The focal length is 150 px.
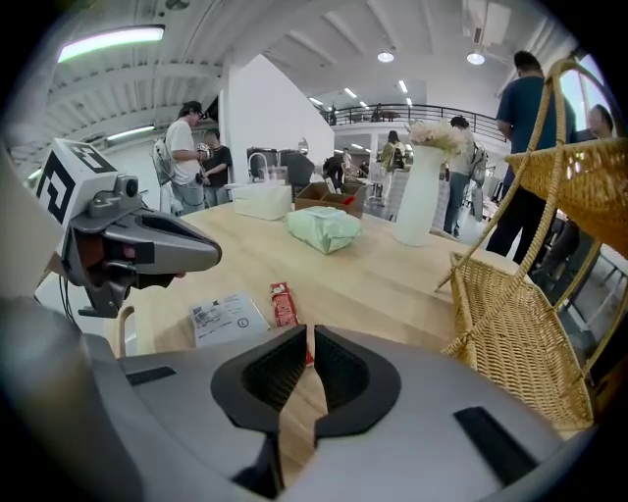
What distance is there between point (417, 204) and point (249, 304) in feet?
1.286

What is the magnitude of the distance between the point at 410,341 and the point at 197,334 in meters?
0.240

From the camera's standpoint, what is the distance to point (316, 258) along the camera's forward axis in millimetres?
287

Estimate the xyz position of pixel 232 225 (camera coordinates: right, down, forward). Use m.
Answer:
(-0.265, -0.087, 0.452)

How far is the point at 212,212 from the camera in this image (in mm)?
634

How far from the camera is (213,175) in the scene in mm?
1473

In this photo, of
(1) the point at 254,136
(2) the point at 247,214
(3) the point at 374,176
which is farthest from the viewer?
(3) the point at 374,176

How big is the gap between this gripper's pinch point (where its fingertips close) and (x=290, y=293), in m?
0.103

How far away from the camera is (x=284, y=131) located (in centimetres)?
247.8

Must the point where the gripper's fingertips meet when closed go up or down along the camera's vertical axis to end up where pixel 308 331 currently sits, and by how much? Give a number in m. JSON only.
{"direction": "down", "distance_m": 0.037}

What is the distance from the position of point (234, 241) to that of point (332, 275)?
262 millimetres

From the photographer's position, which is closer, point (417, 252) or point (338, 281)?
point (338, 281)

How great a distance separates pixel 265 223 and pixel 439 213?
170.9cm

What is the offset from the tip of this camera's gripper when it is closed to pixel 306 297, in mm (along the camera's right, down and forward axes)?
(-1, 10, 94)

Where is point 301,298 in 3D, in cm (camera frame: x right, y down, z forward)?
(-1.5, 6.4, 19.9)

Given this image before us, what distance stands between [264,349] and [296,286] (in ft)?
0.490

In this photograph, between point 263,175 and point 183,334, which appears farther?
point 263,175

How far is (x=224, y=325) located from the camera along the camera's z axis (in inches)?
5.81

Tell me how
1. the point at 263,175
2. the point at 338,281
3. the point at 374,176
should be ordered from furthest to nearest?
the point at 374,176 > the point at 263,175 > the point at 338,281

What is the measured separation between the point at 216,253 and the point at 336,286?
0.164 m

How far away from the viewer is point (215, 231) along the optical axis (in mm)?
412

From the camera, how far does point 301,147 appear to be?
3024 mm

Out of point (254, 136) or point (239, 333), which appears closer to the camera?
point (239, 333)

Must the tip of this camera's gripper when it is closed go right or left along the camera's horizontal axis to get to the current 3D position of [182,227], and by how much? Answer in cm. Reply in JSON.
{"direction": "left", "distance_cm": 12.8}

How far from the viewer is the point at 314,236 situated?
300 millimetres

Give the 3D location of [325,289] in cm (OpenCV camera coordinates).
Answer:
(1.9, 5.5, 21.4)

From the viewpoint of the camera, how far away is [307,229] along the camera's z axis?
0.312 metres
